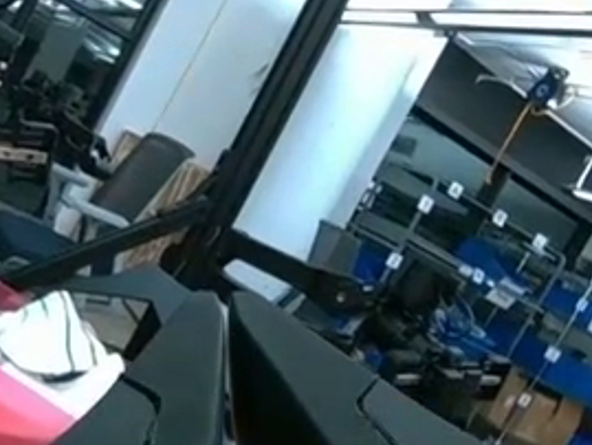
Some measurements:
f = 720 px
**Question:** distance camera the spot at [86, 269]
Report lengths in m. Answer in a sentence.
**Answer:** Along the camera's viewing axis, the spot at [86, 269] is 0.767 m out.

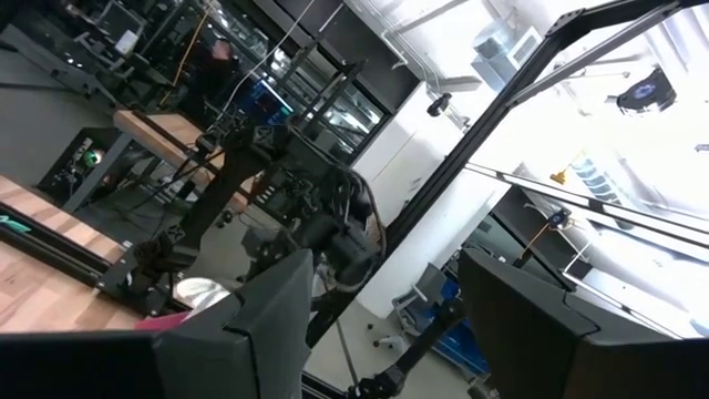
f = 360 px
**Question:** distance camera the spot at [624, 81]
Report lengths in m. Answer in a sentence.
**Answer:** Along the camera's viewing axis, the spot at [624, 81] is 2.529 m out.

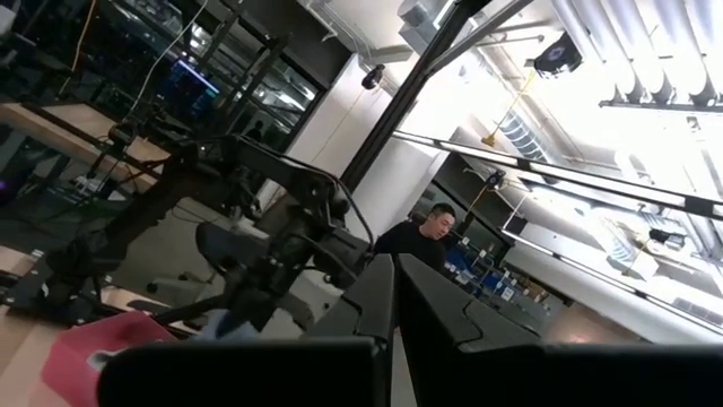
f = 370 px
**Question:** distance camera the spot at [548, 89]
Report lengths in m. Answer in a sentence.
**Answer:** Along the camera's viewing axis, the spot at [548, 89] is 3.122 m out.

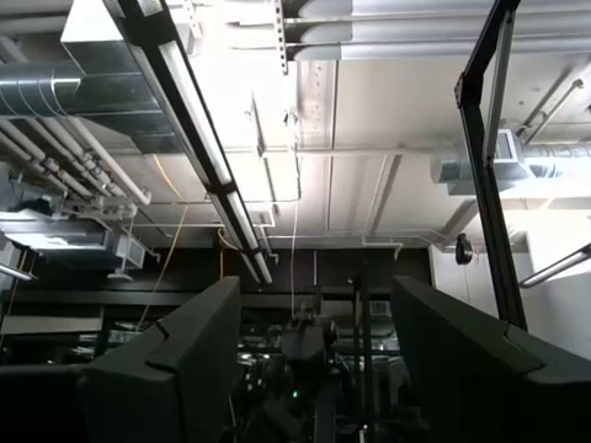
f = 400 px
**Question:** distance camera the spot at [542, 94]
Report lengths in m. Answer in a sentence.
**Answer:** Along the camera's viewing axis, the spot at [542, 94] is 2.704 m out.

